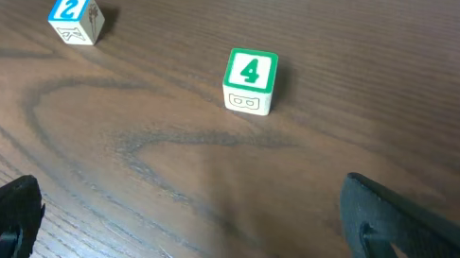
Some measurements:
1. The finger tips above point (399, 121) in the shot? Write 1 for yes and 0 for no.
0
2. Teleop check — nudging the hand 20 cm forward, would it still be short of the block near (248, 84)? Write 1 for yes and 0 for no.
0
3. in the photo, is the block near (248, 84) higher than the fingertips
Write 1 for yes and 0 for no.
1
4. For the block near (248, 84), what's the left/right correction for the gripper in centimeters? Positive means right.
3.7
